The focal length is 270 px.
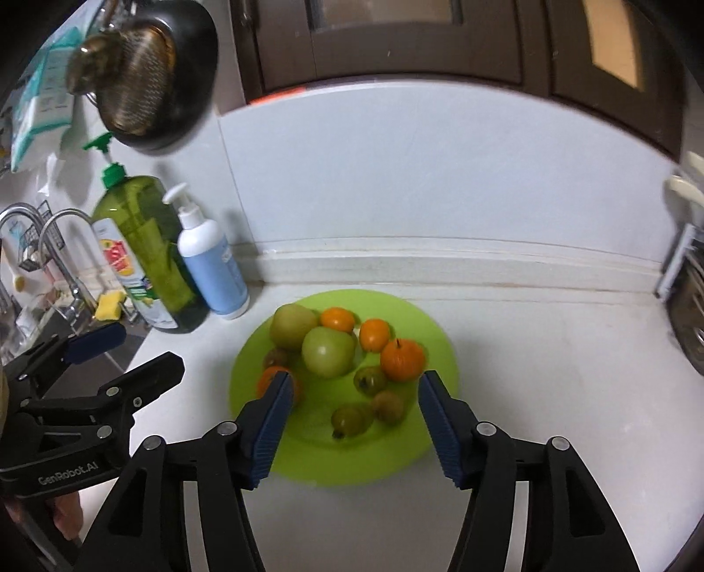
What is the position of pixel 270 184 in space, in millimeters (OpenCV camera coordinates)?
(-103, -143, 296)

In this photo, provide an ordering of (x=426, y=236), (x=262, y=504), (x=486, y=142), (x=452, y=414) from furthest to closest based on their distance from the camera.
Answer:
(x=426, y=236)
(x=486, y=142)
(x=262, y=504)
(x=452, y=414)

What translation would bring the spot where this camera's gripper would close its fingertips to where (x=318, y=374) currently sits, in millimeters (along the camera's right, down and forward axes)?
(-35, 30, 114)

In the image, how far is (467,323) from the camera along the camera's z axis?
0.29 meters

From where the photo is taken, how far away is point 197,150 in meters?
0.26

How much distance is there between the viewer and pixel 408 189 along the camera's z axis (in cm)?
28.2

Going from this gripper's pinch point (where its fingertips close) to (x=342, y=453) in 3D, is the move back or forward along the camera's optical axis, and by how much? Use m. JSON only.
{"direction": "forward", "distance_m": 0.068}

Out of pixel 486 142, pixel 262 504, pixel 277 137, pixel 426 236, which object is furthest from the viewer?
pixel 426 236

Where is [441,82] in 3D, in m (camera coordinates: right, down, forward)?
(0.093, -0.238, 0.210)

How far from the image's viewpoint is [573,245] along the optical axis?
283mm

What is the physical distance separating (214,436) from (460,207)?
1.029ft

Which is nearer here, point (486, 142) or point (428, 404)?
point (428, 404)

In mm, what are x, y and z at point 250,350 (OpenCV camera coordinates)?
(-114, 52, 275)

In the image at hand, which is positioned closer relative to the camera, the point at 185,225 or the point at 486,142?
the point at 486,142

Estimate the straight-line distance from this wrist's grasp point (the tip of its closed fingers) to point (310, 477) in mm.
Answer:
115

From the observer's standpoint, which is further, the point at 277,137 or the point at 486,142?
the point at 277,137

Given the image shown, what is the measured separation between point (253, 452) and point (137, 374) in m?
0.08

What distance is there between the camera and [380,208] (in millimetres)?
304

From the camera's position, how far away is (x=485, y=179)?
25.5 cm

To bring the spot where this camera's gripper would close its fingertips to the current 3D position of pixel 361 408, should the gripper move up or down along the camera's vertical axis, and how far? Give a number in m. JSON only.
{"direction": "down", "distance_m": 0.057}

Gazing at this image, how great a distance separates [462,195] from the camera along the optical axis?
275 millimetres

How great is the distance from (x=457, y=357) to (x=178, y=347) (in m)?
0.35

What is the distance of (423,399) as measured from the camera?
0.10 metres

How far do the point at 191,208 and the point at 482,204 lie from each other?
0.33 metres

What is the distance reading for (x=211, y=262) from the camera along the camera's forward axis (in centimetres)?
27.5

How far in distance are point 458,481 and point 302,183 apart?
12.31 inches
